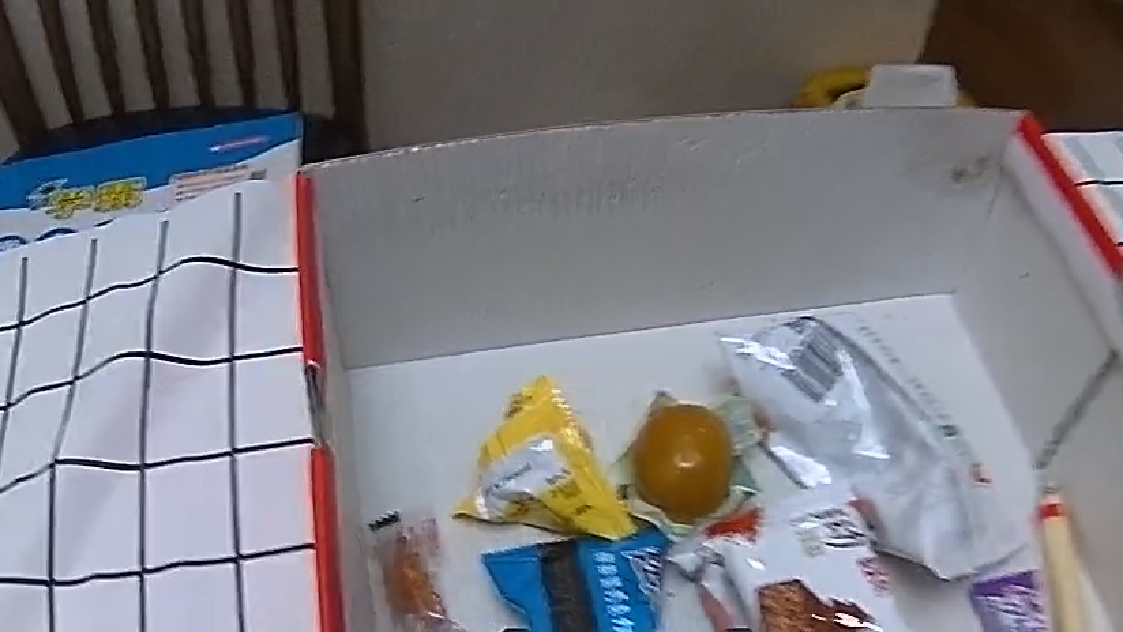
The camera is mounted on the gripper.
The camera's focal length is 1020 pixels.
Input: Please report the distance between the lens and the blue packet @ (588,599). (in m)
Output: 0.315m.
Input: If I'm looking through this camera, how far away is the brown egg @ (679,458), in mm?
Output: 353mm.
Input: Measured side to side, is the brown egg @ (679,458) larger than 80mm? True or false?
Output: False.
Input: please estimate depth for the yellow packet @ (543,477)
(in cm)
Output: 34.2cm.
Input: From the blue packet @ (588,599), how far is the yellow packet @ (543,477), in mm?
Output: 48mm.
